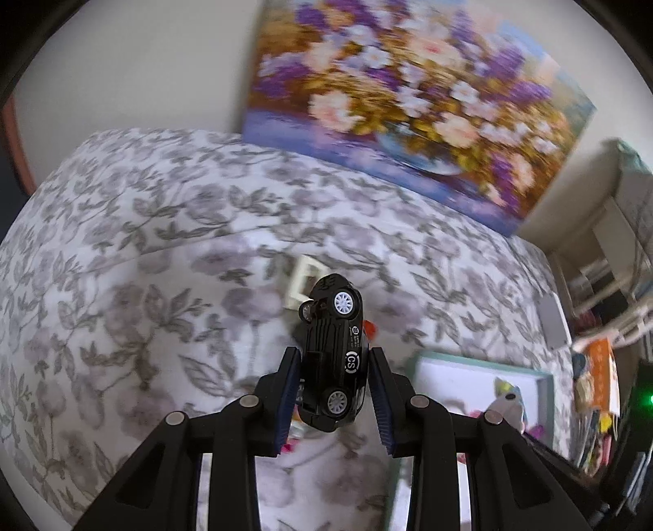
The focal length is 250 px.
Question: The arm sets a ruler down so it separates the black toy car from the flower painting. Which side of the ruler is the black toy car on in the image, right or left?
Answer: left

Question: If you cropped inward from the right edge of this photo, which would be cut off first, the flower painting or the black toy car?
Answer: the flower painting

